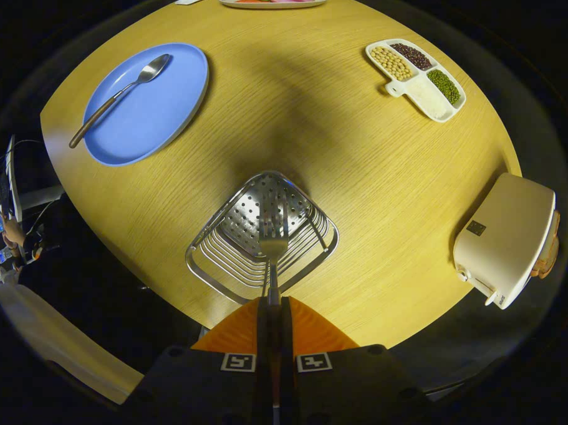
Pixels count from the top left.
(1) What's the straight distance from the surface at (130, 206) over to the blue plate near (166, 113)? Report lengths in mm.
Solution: 141
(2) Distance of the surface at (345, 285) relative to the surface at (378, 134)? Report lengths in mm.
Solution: 230
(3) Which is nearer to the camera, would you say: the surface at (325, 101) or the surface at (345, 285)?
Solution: surface at (325, 101)
